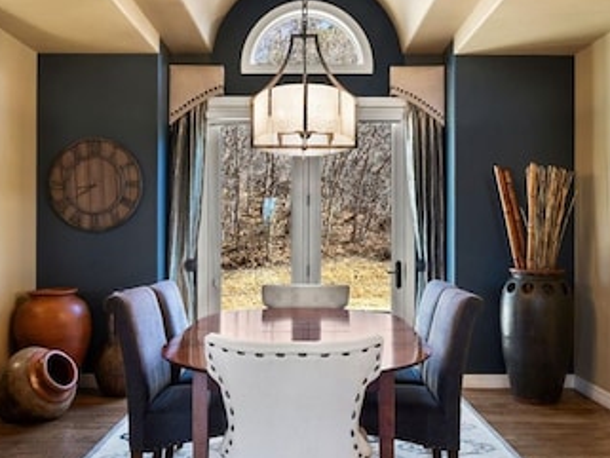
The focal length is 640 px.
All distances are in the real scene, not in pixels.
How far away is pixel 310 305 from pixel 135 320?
1436 millimetres

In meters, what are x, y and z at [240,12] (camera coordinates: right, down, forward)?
(-0.56, -1.88, 5.61)

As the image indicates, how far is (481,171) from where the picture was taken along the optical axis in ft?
16.9

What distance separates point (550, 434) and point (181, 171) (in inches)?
135

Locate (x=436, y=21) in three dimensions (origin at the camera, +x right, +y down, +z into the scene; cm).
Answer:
(98, -154, 482)

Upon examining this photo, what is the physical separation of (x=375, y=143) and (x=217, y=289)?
1889 millimetres

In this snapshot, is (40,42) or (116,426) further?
(40,42)

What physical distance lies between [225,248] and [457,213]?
2.01 meters

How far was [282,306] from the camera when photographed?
3.91 m

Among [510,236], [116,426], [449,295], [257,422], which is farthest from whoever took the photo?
[510,236]

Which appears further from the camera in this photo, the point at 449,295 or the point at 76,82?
the point at 76,82

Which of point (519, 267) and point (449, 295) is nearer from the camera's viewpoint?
point (449, 295)

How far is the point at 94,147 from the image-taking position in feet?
16.8

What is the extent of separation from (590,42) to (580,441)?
290cm

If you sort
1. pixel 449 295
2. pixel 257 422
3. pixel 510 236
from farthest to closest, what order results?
pixel 510 236 → pixel 449 295 → pixel 257 422

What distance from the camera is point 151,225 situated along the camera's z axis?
5.14 meters

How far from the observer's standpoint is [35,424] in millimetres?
4111

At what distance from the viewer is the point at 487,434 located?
12.8 ft

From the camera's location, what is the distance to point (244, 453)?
204 cm

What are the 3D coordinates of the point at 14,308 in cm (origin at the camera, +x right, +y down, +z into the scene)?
(-212, 58, 470)

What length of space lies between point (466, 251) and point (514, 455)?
195 centimetres

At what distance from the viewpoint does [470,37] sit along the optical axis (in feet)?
15.6

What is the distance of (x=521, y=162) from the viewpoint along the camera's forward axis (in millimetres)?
5167
